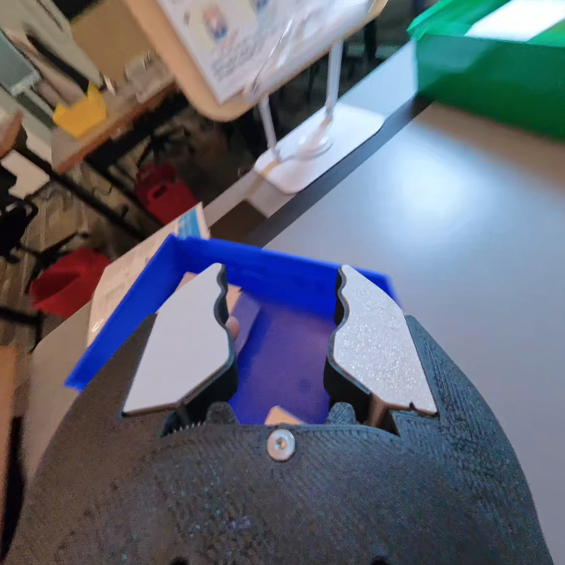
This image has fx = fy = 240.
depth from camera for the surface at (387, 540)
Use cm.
3.8cm

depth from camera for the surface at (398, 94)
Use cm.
46.0cm

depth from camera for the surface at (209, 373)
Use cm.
6.8cm

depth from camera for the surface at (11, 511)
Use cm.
31.9cm

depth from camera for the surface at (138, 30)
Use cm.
106.6cm

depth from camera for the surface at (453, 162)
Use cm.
34.2cm

